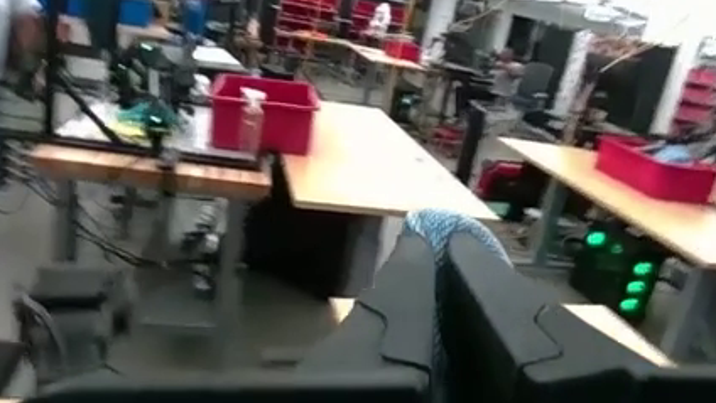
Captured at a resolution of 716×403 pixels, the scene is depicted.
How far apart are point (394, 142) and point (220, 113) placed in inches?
43.29

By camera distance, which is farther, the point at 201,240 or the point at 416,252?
the point at 201,240

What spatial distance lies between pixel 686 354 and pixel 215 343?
238.2 centimetres

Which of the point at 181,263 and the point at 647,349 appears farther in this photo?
the point at 181,263

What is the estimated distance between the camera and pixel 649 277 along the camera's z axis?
3271 millimetres

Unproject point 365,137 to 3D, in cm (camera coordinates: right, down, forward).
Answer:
(4.3, -35.3, 299.5)

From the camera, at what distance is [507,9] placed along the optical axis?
509.2 cm

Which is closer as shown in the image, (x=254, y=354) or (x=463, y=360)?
(x=463, y=360)

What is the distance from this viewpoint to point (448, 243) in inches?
3.84

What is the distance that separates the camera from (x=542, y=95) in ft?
16.05

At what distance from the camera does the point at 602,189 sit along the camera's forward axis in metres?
2.96

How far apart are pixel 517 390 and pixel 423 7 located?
547.4 cm

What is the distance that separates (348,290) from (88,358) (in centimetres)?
212.9

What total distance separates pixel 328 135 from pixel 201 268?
917 mm

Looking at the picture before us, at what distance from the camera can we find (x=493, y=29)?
5.14m

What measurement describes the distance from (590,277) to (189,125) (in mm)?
2651

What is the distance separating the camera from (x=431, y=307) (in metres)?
0.07

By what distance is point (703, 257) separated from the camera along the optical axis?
2.19 meters

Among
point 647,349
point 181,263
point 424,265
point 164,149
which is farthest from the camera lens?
point 181,263

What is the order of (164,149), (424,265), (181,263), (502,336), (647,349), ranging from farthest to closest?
(181,263)
(164,149)
(647,349)
(424,265)
(502,336)

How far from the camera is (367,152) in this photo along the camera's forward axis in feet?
8.81

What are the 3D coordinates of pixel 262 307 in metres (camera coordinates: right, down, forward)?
(-0.463, 0.515, 2.721)

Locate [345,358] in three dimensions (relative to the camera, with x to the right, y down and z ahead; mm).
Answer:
(-1, 17, 62)
